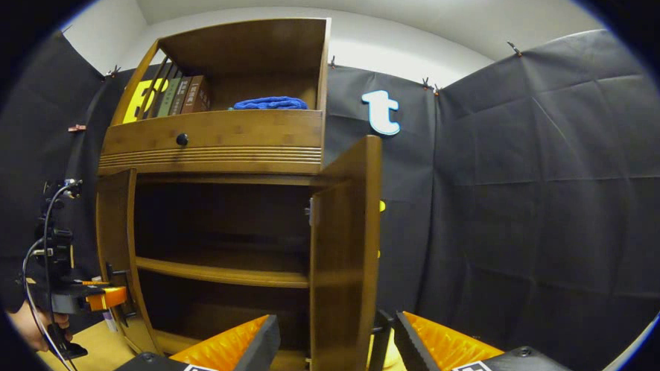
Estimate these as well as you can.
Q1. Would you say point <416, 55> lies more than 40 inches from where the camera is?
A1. yes

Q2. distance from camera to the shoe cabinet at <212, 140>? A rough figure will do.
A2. Close to 43 centimetres.

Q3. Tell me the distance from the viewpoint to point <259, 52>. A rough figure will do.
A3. 69 centimetres from the camera.

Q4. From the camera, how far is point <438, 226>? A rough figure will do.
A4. Roughly 108 centimetres.

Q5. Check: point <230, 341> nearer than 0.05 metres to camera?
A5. no

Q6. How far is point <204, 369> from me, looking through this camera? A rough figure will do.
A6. Point <204, 369> sits about 6 centimetres away.

